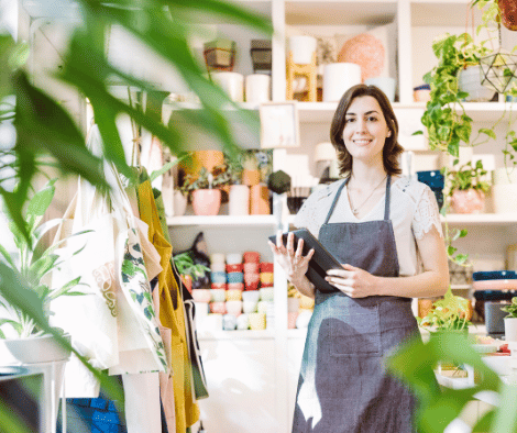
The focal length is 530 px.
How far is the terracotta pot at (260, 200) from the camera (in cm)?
258.2
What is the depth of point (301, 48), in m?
2.53
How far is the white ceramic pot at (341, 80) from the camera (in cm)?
253.5
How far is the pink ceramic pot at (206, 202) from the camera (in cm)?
254.5
